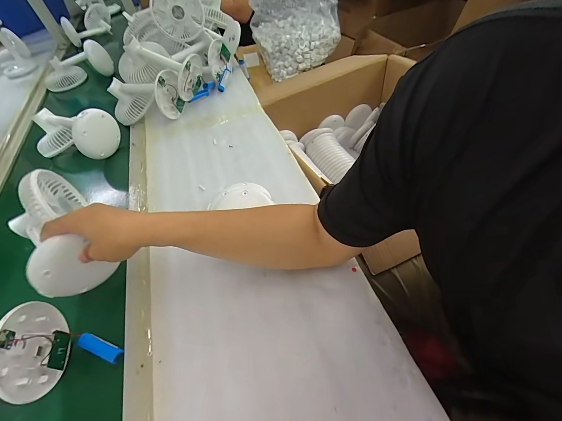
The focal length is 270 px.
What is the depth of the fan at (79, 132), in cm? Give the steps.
Endpoints: (37, 142), (120, 142)
Real size ~ 19.2 cm
Size in pixels = 120 - 37 = 83 px
Depth = focal length * real size / size in pixels = 270 * 19.2 / 83 = 62.5 cm
